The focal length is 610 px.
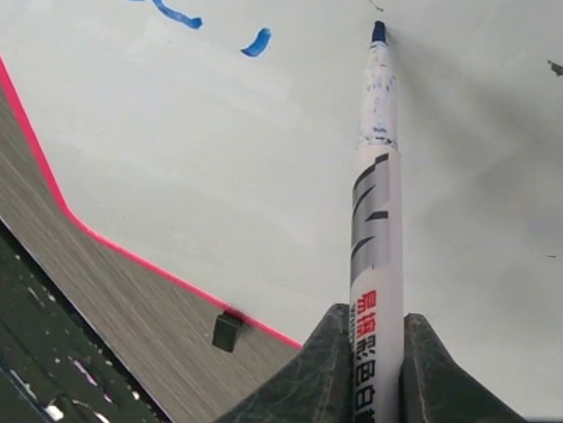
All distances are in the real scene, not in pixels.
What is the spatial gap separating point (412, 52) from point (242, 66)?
0.200ft

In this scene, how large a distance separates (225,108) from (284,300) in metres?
0.137

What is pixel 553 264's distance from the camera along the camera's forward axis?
0.610 ft

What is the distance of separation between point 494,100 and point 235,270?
0.665 feet

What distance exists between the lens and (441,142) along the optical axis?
0.169m

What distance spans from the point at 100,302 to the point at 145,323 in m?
0.032

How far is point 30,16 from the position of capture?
9.01 inches

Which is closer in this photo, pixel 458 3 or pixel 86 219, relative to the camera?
pixel 458 3

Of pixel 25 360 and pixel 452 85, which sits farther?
pixel 25 360

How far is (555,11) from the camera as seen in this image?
122mm

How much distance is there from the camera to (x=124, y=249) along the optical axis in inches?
15.12

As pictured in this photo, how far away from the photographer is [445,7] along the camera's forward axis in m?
0.135

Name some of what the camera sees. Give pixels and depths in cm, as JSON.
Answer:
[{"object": "blue marker", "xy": [378, 173], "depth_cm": 12.3}]

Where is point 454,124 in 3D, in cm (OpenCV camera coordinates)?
(4.7, -2.4, 16.1)

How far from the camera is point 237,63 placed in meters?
0.192

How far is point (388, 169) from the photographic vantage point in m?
0.123

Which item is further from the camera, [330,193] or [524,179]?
[330,193]

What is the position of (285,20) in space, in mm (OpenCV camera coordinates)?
(2, -51, 167)
